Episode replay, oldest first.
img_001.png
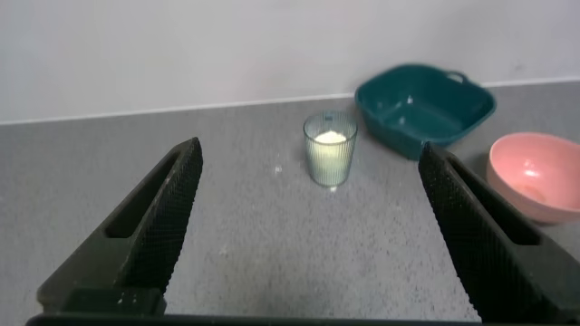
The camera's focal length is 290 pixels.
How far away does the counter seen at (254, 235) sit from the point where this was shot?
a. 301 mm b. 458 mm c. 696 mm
b
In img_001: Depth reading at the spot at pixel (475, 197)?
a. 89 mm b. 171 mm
a
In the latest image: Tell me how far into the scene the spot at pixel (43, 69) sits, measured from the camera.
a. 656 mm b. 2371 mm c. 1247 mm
a
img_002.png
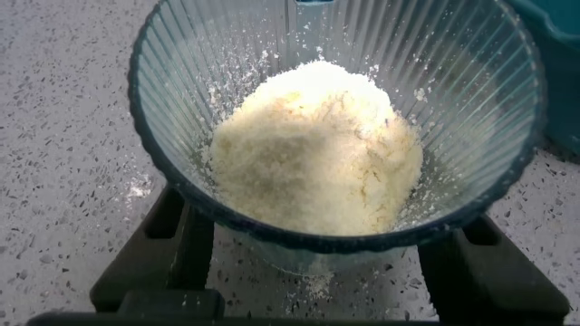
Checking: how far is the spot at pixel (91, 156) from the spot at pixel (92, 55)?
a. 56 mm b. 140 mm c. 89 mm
c
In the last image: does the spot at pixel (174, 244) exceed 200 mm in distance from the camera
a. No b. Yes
a
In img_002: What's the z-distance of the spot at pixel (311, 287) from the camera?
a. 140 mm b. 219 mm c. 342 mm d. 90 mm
a
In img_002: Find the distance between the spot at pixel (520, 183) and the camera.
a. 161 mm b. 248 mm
a
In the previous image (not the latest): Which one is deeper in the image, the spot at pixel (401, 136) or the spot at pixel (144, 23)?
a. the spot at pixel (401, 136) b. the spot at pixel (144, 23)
b
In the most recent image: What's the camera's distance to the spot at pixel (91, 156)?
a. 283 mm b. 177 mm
b
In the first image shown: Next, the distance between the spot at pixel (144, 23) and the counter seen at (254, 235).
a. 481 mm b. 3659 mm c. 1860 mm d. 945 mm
a
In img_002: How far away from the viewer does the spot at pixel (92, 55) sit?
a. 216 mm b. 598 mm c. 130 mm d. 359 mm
a
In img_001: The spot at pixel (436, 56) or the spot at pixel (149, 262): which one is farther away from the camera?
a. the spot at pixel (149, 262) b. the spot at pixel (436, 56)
b
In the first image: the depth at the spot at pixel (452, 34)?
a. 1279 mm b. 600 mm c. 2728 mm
b
